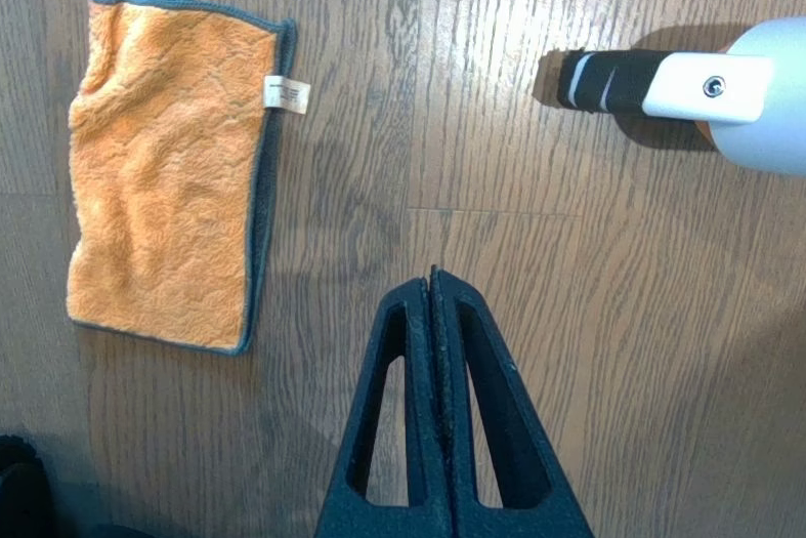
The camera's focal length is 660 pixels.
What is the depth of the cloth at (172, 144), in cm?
46.1
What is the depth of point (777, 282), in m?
0.482
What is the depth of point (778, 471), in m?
0.545
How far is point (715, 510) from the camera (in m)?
0.559
